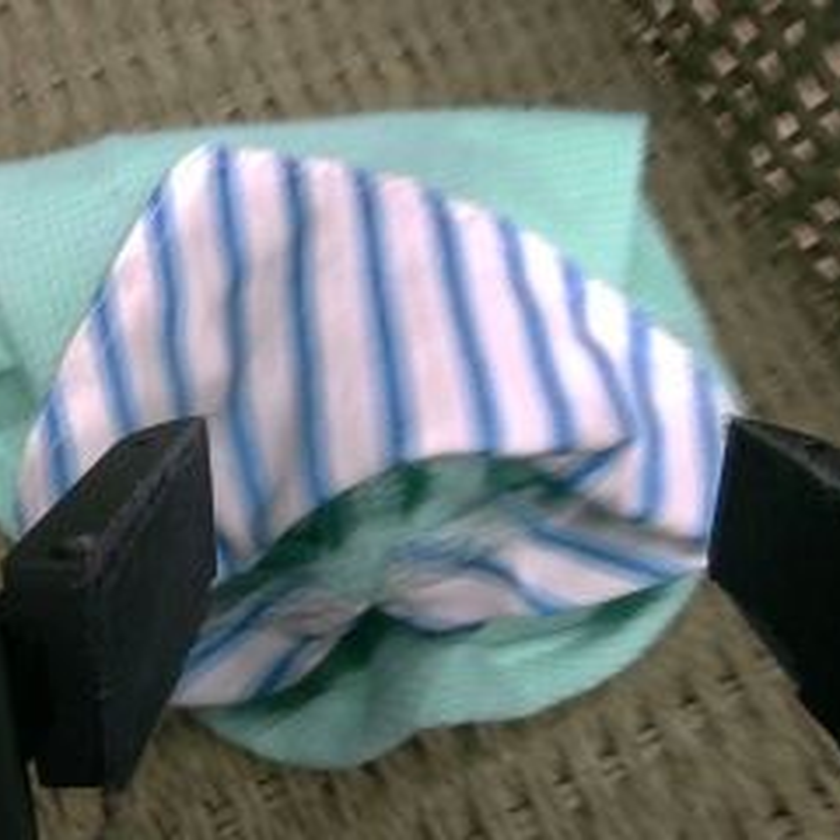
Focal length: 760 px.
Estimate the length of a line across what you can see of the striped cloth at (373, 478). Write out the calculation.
True size ≈ 10.9 cm
Edge pixels: (81, 322), (603, 601)
Size in pixels = sqrt((603 - 81)^2 + (601 - 322)^2) = 592 px
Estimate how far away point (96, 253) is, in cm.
15.2
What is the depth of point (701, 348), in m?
0.178
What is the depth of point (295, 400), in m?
0.132
